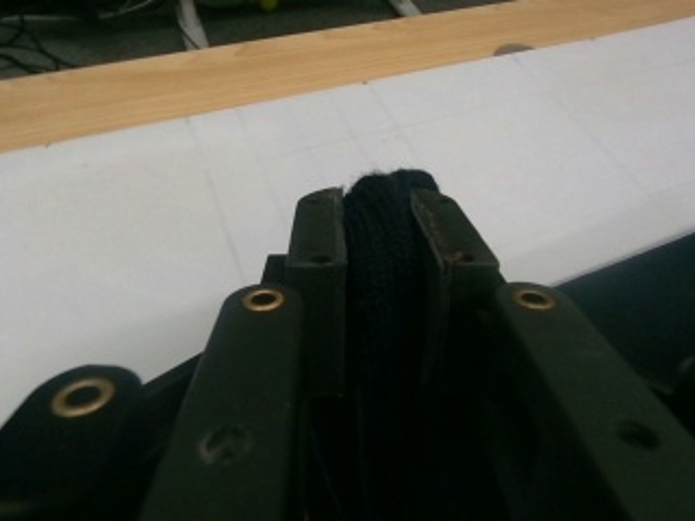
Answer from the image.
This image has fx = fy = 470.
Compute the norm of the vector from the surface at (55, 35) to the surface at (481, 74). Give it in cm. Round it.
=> About 154 centimeters
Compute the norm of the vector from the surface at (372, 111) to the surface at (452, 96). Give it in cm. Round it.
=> About 6 centimeters
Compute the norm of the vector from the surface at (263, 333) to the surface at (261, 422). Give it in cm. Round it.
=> About 2 centimeters
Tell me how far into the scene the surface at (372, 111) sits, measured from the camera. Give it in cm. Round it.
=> About 31 centimeters
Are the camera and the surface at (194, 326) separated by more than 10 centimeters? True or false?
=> True
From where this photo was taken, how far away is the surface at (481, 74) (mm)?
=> About 338 millimeters
